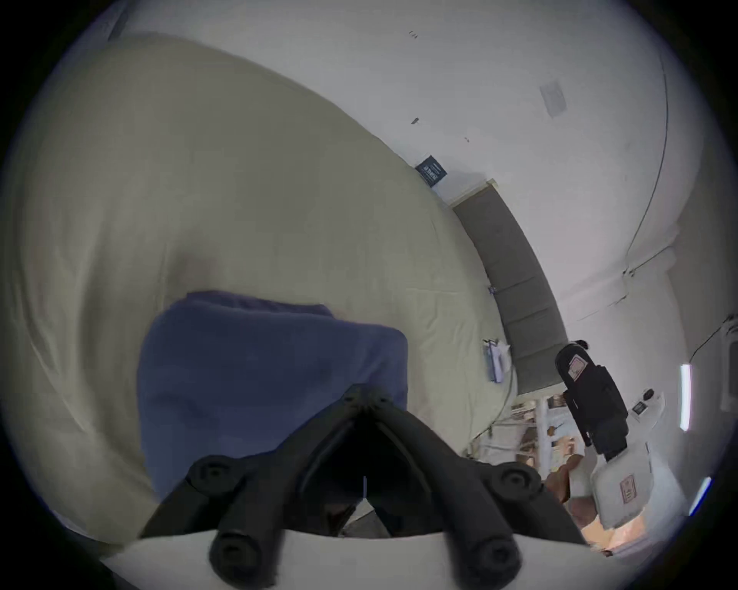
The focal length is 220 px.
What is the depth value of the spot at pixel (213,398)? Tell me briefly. Measured from the camera, the spot at pixel (213,398) is 11.7 centimeters away.
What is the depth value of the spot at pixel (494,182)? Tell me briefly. Measured from the camera, the spot at pixel (494,182) is 107.2 centimeters away.
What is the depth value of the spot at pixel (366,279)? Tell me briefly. Measured from the camera, the spot at pixel (366,279) is 30.9 centimeters away.
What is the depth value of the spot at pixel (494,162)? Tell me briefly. Measured from the camera, the spot at pixel (494,162) is 99.8 centimeters away.
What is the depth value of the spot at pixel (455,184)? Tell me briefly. Measured from the camera, the spot at pixel (455,184) is 115.9 centimeters away.
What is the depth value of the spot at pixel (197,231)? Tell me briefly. Measured from the camera, the spot at pixel (197,231) is 15.2 centimeters away.
